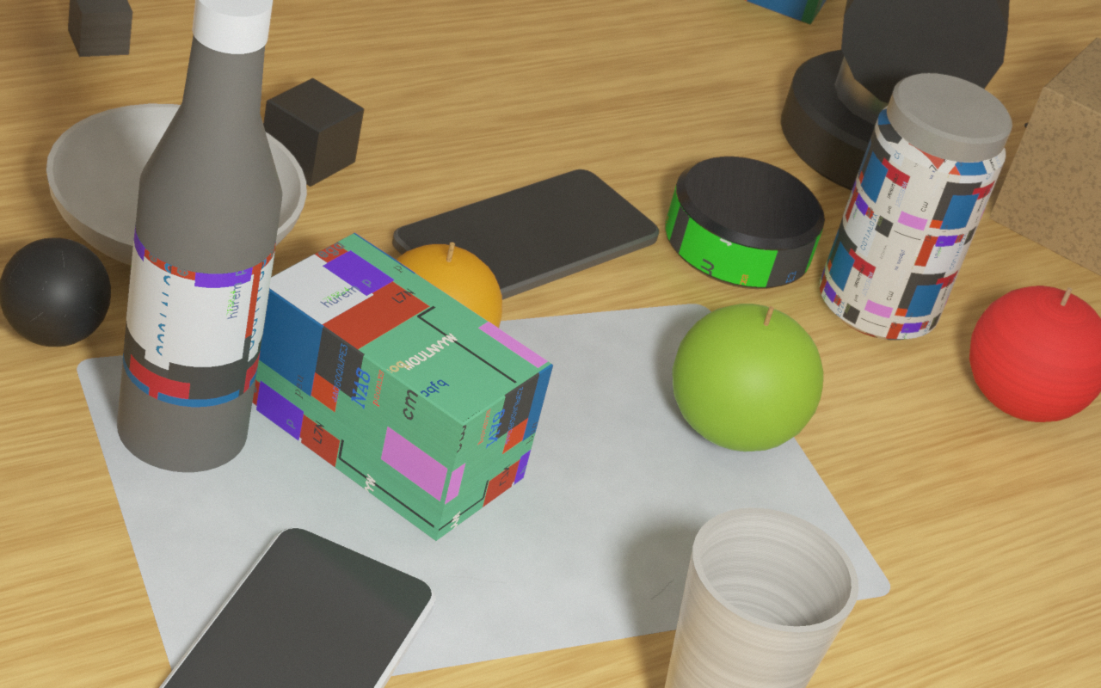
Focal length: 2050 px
camera-nearest of the phone at pixel [538, 230] and the ball at pixel [54, 291] = the ball
distance from camera to the jar at pixel [915, 205] = 105.8cm
farthest of the point at [385, 663] and the point at [700, 203] = the point at [700, 203]
measured distance the point at [631, 433] to the ball at pixel [54, 291] = 28.6cm
the jar at pixel [915, 205] to the phone at pixel [538, 230] straight line = 20.4cm
deeper object, the point at [113, 353] vs the point at [503, 186] = the point at [503, 186]
depth of the box at pixel [397, 384] = 90.0cm
